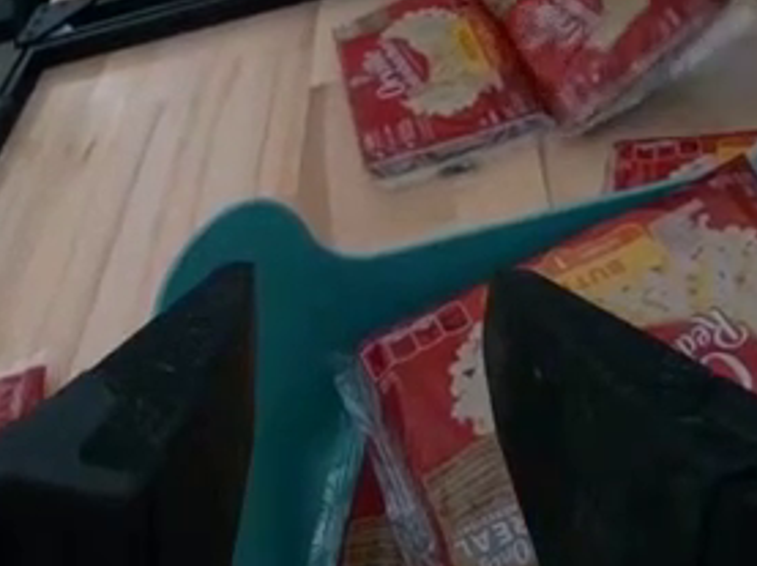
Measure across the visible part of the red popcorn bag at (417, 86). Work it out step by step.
Actual size ≈ 10.3 cm
Edges: (353, 116), (507, 46)
Size in pixels = √((507 − 353)² + (116 − 46)²) = 169 px
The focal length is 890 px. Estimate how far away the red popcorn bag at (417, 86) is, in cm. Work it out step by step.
Depth = focal length × actual size ÷ size in pixels = 890 × 10.3 ÷ 169 = 54.2 cm
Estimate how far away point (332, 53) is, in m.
0.622
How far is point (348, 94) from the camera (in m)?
0.552
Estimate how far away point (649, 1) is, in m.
0.475
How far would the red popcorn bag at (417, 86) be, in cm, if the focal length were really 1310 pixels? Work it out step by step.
Depth = focal length × actual size ÷ size in pixels = 1310 × 10.3 ÷ 169 = 79.8 cm
